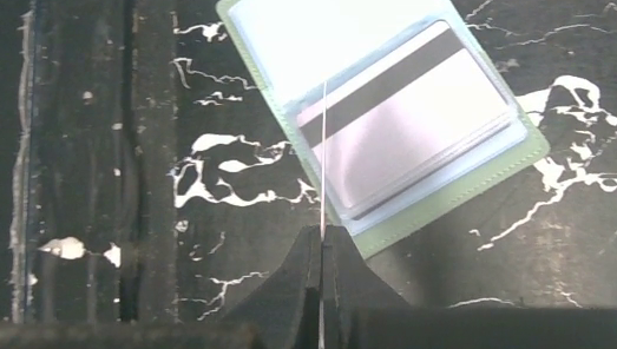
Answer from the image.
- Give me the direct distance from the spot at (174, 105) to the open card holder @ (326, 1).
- 0.103 metres
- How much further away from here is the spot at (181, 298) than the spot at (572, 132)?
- 0.048 metres
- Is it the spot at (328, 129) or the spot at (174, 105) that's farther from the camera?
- the spot at (174, 105)
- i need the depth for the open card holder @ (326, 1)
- 0.258 metres
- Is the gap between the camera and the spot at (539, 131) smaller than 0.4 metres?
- yes
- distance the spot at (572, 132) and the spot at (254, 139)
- 0.155 metres
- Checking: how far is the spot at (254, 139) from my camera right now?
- 0.272 metres
